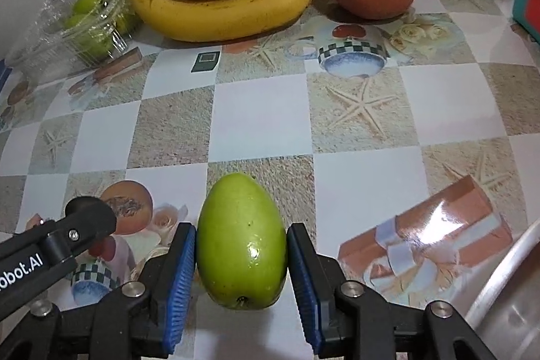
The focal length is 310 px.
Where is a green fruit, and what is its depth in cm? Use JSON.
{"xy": [240, 250], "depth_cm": 10.5}
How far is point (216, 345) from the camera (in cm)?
14.7
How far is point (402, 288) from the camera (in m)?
0.132
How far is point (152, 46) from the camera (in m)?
0.284
